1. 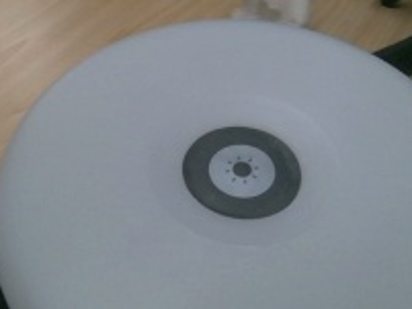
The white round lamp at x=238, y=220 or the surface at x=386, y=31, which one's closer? The white round lamp at x=238, y=220
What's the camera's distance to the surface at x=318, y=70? 8 centimetres
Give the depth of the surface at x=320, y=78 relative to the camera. 8 centimetres
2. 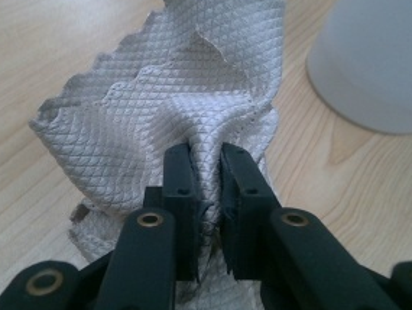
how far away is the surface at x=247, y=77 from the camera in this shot 11 centimetres
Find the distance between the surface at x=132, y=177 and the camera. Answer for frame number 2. 11 centimetres
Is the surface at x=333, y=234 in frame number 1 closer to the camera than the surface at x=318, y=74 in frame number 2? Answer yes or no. Yes
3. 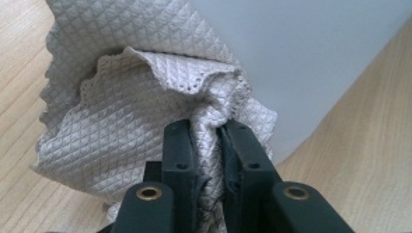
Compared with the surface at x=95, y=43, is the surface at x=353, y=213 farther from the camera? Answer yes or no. Yes
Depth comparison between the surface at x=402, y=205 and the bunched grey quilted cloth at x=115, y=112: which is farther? The surface at x=402, y=205
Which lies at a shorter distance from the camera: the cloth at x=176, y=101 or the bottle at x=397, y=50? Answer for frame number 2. The cloth
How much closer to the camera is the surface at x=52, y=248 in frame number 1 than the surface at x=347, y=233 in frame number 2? 10 centimetres
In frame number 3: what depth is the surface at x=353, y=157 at 18 centimetres
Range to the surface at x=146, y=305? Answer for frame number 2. 5 centimetres
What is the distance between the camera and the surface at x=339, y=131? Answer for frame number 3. 19 centimetres
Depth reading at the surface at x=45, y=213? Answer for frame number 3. 14 centimetres
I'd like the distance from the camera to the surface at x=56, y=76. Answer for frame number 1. 30 centimetres
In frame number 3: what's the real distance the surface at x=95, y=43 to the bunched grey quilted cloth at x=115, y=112 2 centimetres
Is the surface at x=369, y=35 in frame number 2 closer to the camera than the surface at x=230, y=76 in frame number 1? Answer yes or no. No
